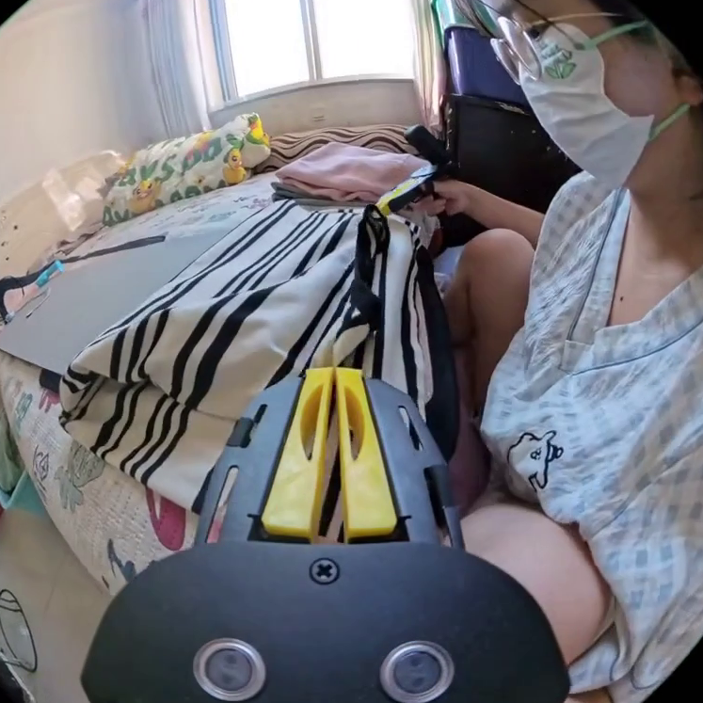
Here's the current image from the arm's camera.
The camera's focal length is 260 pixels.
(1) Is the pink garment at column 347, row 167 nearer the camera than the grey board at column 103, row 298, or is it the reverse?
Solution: The grey board sits closer.
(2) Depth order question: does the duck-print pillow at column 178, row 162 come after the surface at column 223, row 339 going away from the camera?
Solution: yes
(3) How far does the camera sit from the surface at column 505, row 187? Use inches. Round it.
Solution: About 43 inches from the camera.
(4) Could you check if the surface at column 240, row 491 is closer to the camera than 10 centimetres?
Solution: yes
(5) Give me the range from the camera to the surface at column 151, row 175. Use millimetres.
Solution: About 1290 millimetres from the camera.
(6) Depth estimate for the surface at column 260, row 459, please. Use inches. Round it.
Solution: The depth is 3 inches.
